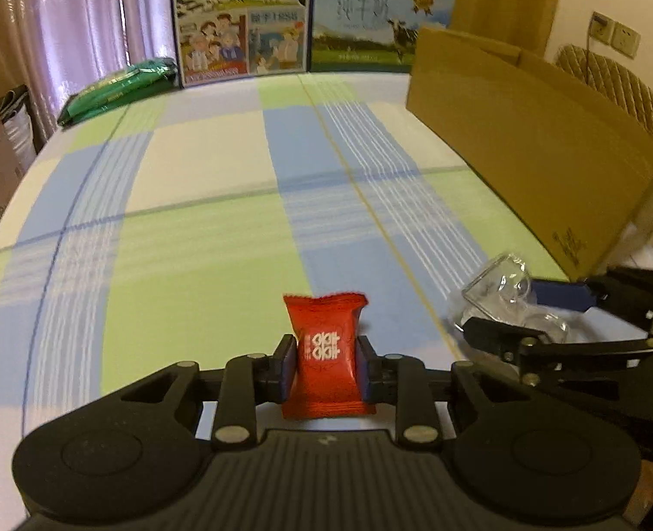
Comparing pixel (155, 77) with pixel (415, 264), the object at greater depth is pixel (155, 77).
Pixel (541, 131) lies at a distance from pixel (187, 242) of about 0.308 m.
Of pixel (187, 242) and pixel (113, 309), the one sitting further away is pixel (187, 242).
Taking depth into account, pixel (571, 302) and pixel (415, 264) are 0.116 m apart.
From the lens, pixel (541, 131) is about 0.216 m away.
